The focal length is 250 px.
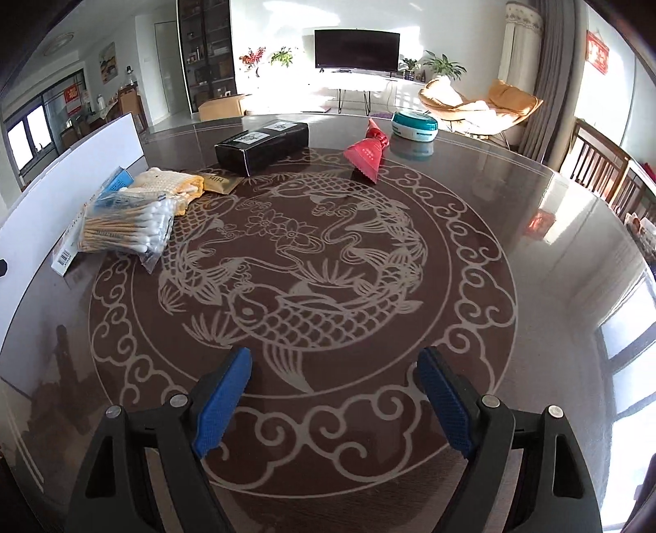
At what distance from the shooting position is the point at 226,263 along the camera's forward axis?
166mm

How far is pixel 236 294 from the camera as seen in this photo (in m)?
0.150

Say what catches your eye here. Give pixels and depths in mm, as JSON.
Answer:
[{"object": "teal tin", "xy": [413, 122], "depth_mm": 300}, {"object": "dark table", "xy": [472, 254], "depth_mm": 173}, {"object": "red scraper", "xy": [366, 153], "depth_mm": 227}, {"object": "gold sachet", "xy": [218, 182], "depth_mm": 227}, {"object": "cream glove", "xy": [171, 183], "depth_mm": 189}, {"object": "black box", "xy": [263, 141], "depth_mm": 231}]

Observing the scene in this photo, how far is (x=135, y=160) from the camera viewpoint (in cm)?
33.3

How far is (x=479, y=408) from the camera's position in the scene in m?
0.067

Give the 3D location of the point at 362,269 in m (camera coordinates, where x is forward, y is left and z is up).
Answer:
(0.162, -0.019, 0.008)

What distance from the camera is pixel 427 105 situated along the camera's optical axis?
4.337 feet

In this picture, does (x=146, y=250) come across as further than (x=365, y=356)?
Yes

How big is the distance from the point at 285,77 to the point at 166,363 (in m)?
2.979

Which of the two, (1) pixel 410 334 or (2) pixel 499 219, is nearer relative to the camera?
(1) pixel 410 334

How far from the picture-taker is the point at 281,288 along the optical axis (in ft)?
0.501

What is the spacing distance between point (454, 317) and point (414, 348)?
0.114 feet

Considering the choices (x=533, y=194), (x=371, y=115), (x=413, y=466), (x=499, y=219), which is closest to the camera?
(x=413, y=466)

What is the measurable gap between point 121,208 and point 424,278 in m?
0.254

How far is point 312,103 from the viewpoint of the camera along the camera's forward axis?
219.7cm

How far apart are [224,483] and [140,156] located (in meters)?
0.543

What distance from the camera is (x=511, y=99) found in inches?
45.53

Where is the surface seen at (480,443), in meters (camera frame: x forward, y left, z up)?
(0.052, -0.043, -0.046)
